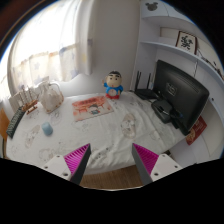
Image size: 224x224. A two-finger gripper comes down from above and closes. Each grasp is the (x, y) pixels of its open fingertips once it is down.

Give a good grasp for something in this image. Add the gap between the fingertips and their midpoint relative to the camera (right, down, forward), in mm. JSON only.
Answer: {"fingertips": [[42, 133], [52, 125]], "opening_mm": 83, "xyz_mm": [-377, 103, 398]}

